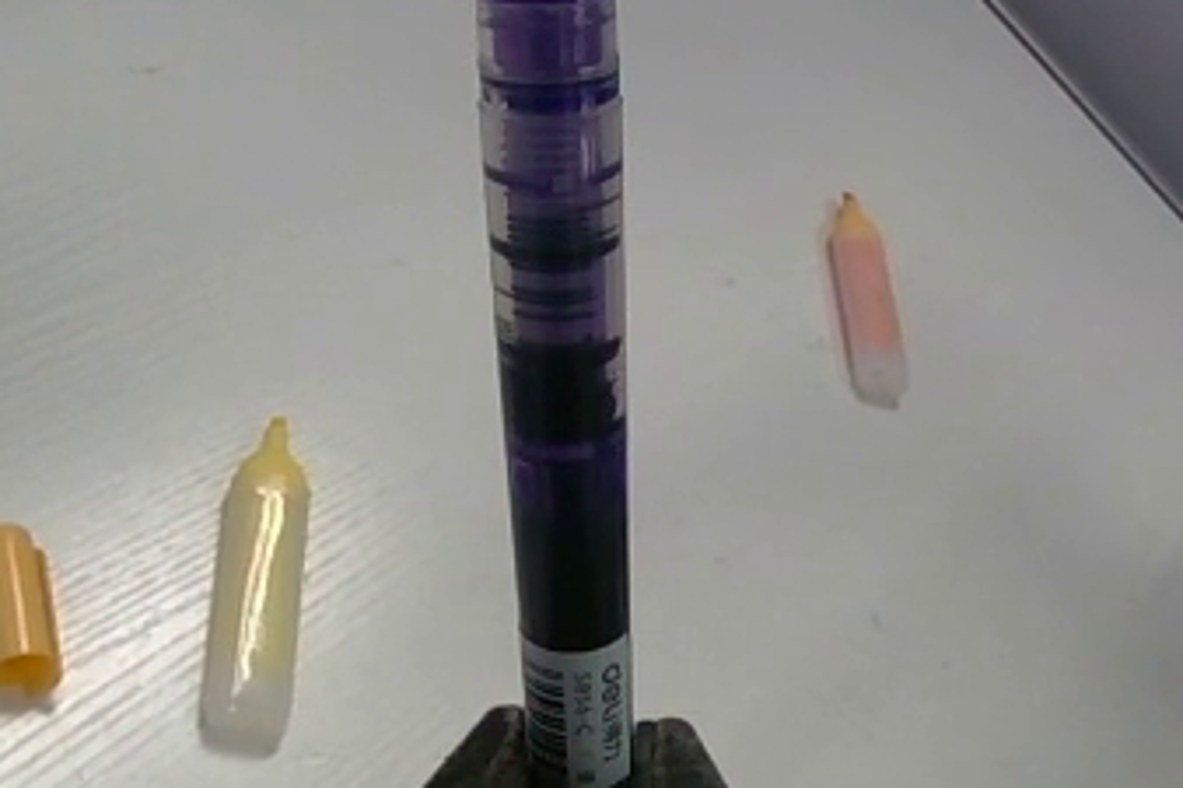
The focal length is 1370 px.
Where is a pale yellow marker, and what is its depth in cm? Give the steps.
Position in the image: (250, 625)
Edge pixels: (214, 582), (301, 591)
Apparent span = sqrt((301 - 214)**2 + (591 - 582)**2) = 87 px
Actual span ~ 2.5 cm
Depth = focal length * actual span / apparent span = 1370 * 2.5 / 87 = 39.4 cm
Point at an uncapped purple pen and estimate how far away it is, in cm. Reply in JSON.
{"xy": [558, 401], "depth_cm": 10.4}
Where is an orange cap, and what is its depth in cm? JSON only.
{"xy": [1, 604], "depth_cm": 35.4}
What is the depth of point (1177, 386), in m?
0.67
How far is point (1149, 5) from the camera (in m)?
0.75
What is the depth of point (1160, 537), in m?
0.61
